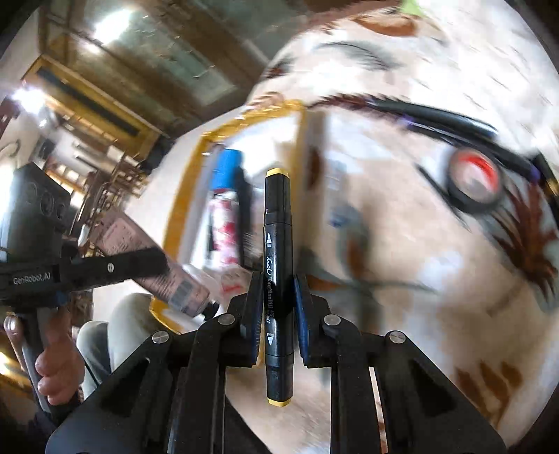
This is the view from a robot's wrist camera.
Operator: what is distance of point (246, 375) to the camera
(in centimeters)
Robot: 18.3 centimeters
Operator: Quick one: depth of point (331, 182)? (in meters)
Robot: 0.212 meters
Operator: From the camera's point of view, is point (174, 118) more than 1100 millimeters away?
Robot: yes
